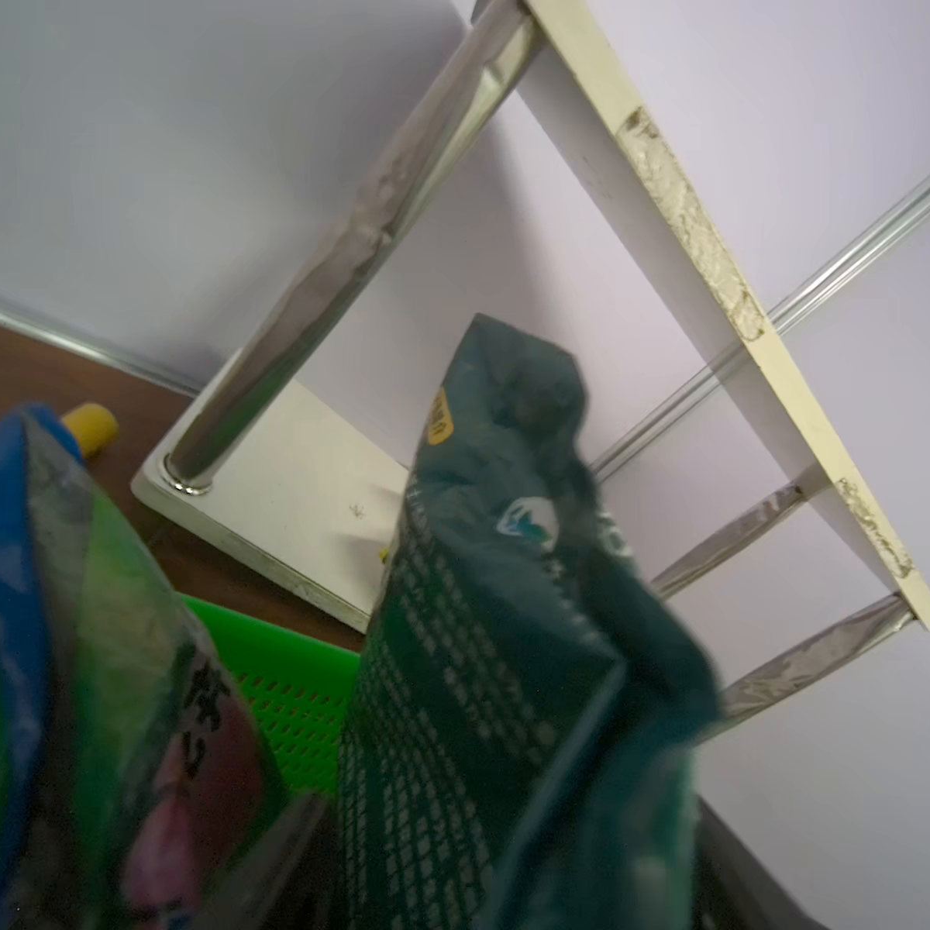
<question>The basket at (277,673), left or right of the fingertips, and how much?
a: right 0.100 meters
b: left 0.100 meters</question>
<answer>b</answer>
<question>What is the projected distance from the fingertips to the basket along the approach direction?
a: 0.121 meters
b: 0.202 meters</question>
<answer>a</answer>
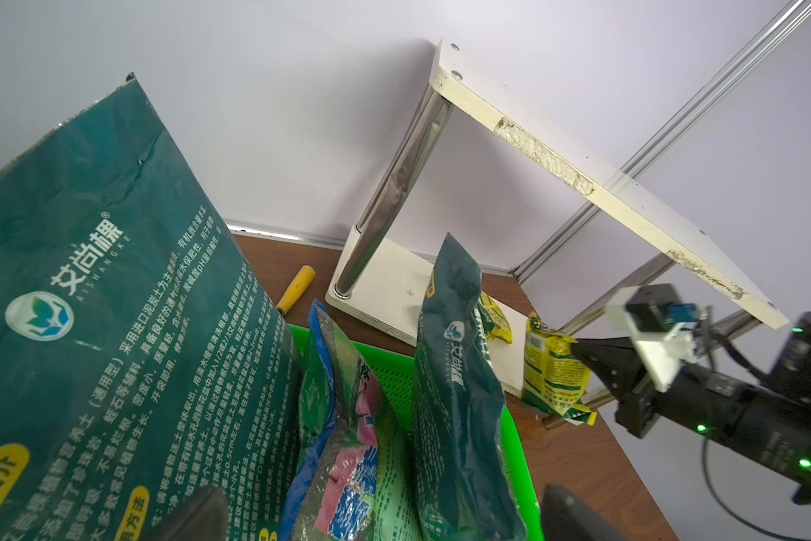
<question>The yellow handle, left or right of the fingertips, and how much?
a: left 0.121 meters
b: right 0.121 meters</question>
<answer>a</answer>
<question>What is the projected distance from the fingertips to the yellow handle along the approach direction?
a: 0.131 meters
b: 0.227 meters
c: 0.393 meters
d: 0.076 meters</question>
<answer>c</answer>
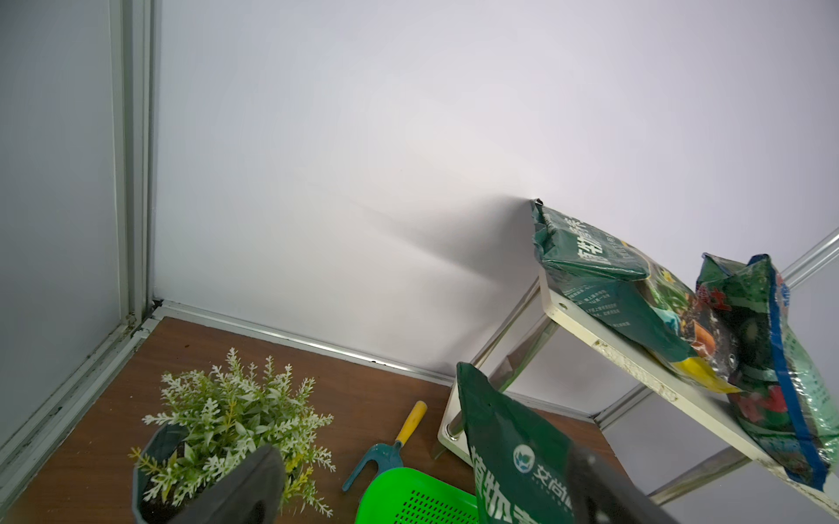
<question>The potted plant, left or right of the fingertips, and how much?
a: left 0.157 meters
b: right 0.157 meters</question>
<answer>a</answer>
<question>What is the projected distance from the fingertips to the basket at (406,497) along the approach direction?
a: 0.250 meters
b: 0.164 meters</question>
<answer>b</answer>
